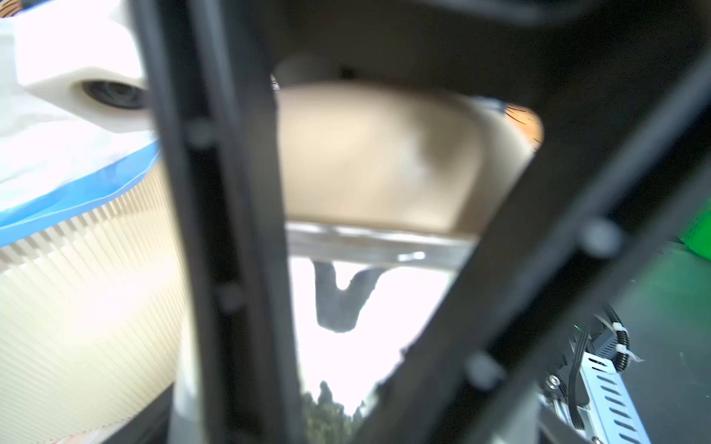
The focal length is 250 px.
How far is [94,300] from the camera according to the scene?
0.574 ft

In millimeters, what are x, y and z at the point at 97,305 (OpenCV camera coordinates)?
(-179, 60, 178)

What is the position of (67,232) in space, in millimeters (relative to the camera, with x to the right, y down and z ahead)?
(-167, 10, 149)

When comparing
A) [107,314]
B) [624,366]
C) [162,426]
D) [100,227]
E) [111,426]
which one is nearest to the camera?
[162,426]

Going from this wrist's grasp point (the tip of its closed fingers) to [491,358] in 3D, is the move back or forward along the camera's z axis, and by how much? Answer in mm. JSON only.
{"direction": "back", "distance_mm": 65}

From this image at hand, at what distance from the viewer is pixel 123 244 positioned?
0.184 metres

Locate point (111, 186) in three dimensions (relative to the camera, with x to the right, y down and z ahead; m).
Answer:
(-0.143, -0.016, 0.151)

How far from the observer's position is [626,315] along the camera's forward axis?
0.351 m

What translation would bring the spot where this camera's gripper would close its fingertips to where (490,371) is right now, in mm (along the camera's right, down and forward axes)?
(17, -33, -66)

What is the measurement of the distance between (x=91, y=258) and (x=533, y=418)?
0.785ft

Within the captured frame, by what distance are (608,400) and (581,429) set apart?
0.200 ft

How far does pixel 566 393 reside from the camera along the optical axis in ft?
0.881

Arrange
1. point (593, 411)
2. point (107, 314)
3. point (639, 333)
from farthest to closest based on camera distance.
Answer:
point (639, 333), point (593, 411), point (107, 314)

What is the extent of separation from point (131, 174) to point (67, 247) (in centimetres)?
5.3

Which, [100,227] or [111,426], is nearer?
[100,227]

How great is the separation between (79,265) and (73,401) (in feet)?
0.420

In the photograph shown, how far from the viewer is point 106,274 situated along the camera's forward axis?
177 millimetres

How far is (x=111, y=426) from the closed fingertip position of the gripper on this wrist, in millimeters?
296

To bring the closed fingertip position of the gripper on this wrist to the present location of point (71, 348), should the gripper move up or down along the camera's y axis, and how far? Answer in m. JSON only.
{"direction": "down", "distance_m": 0.038}

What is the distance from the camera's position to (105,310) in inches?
7.24

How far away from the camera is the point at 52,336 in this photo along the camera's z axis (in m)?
0.163

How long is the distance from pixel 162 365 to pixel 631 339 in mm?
560

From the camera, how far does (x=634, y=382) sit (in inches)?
11.35

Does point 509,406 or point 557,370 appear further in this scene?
point 557,370

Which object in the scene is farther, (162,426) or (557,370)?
(557,370)

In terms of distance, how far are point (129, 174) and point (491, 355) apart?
0.687 ft

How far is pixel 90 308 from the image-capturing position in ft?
0.574
